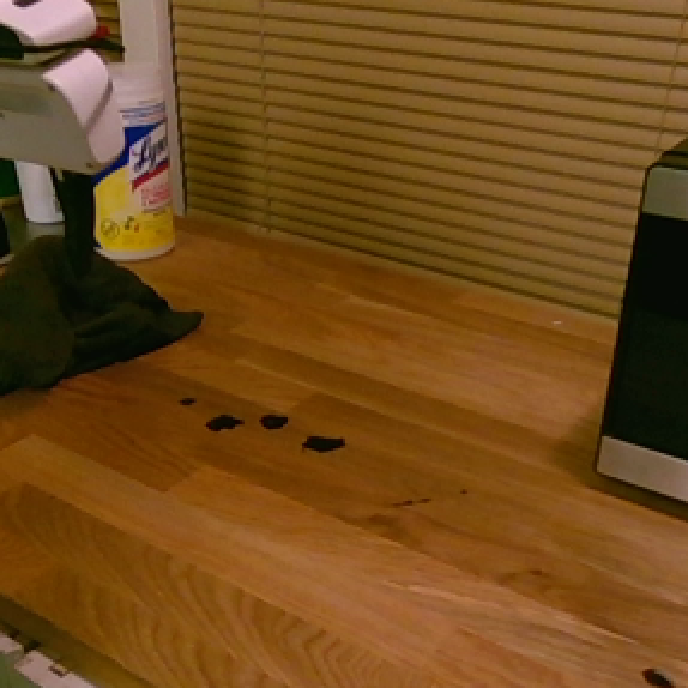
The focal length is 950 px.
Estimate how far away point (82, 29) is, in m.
0.62
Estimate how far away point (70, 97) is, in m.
0.62
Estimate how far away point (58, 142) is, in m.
0.65
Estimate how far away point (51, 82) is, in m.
0.61
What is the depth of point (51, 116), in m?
0.64
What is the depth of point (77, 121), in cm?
62.8
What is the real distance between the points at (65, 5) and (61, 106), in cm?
6.3
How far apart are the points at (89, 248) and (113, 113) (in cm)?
12.0
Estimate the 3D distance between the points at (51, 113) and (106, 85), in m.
0.04
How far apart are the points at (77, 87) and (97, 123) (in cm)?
2.7
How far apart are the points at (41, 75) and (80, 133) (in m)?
0.04
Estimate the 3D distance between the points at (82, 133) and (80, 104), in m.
0.02
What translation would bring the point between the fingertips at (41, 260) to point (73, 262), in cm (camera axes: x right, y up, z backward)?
3.3, -0.8, 3.3
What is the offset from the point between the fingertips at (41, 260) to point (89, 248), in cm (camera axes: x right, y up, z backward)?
4.5, 0.4, 2.8
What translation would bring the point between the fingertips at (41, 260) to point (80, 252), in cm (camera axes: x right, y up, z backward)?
4.0, -0.1, 3.7
